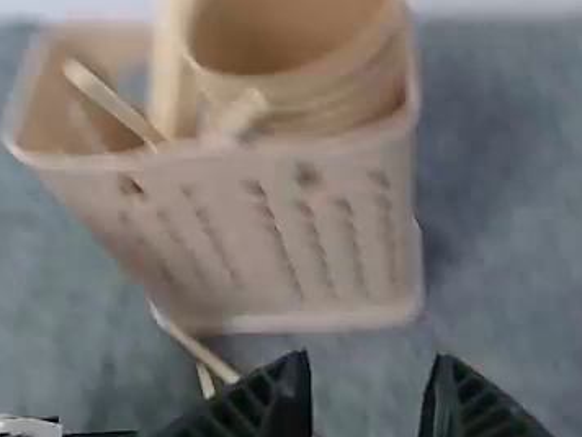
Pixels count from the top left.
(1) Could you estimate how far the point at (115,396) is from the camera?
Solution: 0.380 metres
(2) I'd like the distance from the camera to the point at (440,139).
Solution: 0.418 metres
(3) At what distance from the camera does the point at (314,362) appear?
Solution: 0.366 metres
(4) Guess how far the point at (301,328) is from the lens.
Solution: 0.376 metres
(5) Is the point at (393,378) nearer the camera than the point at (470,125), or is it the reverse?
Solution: The point at (393,378)
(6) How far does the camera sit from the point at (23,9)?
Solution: 0.588 metres
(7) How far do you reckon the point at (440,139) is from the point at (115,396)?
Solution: 0.223 metres
